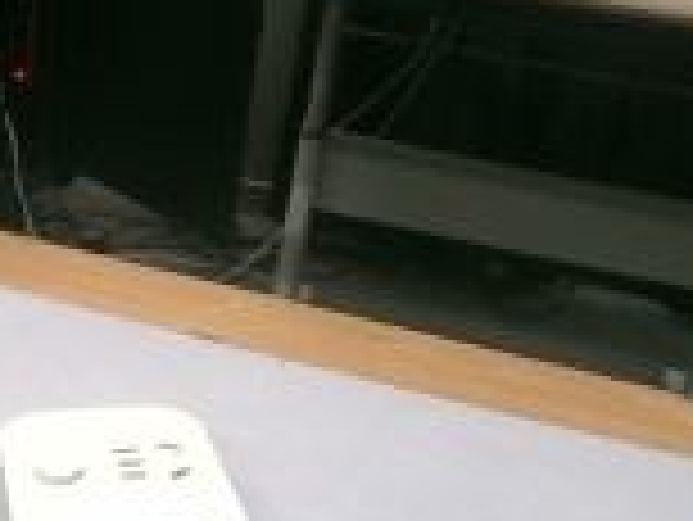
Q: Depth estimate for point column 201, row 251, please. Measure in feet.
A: Approx. 7.6 feet
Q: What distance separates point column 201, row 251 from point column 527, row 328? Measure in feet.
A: Approx. 2.5 feet
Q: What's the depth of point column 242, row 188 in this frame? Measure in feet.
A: Approx. 7.8 feet
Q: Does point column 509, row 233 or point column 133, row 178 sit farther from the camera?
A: Point column 133, row 178
